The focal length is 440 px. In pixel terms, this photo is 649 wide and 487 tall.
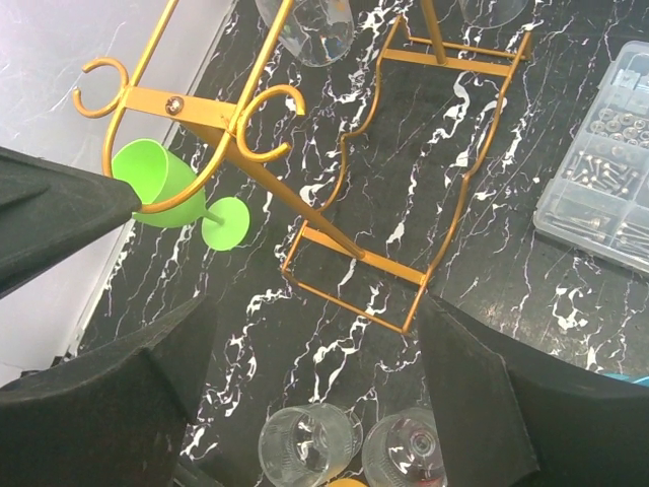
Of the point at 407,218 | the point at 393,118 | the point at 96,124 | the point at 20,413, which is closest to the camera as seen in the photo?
the point at 20,413

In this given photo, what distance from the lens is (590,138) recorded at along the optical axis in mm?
418

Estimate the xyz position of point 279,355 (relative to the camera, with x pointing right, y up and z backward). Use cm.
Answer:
(-5.3, -13.2, -51.6)

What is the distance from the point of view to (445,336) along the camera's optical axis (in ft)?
0.376

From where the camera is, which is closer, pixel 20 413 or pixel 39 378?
pixel 20 413

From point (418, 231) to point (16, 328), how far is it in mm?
578

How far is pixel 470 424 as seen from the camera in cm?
9.7

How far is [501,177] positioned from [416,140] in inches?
4.21

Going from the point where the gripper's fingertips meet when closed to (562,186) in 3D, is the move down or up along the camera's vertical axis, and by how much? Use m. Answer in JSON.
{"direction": "up", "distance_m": 0.073}

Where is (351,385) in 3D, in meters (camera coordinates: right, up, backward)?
(0.029, -0.154, -0.477)

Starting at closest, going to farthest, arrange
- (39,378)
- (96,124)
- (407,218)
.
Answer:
1. (39,378)
2. (407,218)
3. (96,124)

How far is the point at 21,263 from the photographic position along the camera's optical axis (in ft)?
0.532

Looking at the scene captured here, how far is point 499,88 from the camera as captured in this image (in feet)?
1.643

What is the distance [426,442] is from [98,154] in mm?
582

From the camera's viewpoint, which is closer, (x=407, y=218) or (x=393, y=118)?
(x=407, y=218)

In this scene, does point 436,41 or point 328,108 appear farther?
point 328,108

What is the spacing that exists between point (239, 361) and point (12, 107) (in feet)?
1.361

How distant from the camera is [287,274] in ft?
1.752

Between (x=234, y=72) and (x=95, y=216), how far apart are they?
1.748 feet

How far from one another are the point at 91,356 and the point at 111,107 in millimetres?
174

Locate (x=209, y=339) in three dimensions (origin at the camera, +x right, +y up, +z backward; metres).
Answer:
(-0.037, -0.030, -0.139)

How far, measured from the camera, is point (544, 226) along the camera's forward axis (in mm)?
417

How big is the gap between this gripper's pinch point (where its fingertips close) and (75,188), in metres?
0.108

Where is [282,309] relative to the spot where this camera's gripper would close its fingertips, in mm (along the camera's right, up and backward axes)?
(-42, -61, -380)

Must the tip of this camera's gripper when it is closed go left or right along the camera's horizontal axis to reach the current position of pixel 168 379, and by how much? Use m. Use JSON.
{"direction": "left", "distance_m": 0.028}

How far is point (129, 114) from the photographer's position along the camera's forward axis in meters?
0.662

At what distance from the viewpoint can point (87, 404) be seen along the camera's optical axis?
6.7 centimetres
